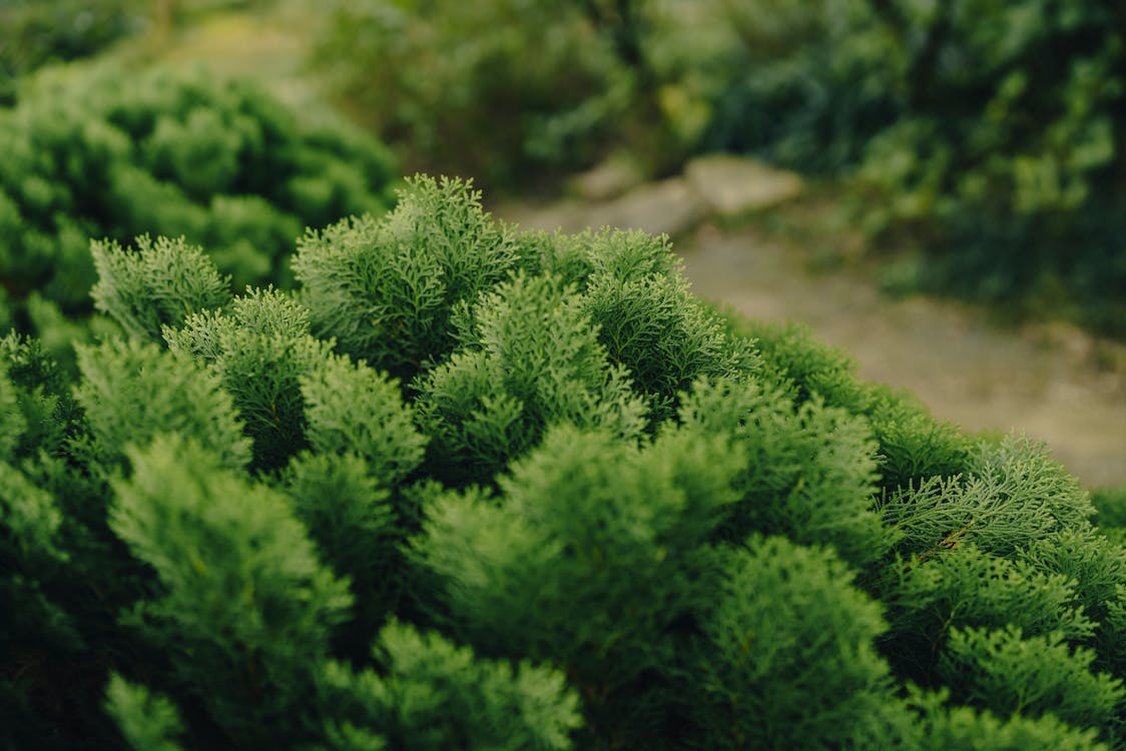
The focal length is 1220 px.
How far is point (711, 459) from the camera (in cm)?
147.7
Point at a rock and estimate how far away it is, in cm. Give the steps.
Position in the image: (740, 183)
Edges: (686, 177), (800, 191)
Size in the image = sqrt((800 - 686)^2 + (191 - 177)^2) = 115 px
Physical size ≈ 40.0 cm
Distance from the camera = focal length * physical size / size in the image = 1220 * 40.0 / 115 = 424.3 cm
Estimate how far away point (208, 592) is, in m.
1.385
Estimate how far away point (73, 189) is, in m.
2.211
